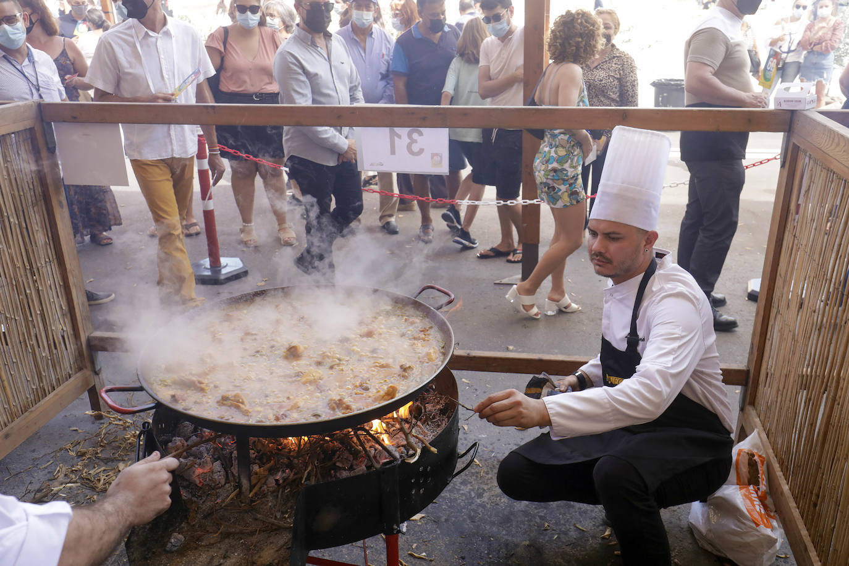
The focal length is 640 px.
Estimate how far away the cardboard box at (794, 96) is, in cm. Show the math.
Edges: (772, 96), (817, 96)
True span: about 20.8 cm
Apparent span = 817 - 772 = 45 px
Distance from the camera = focal length * true span / apparent span = 640 * 20.8 / 45 = 295.8 cm
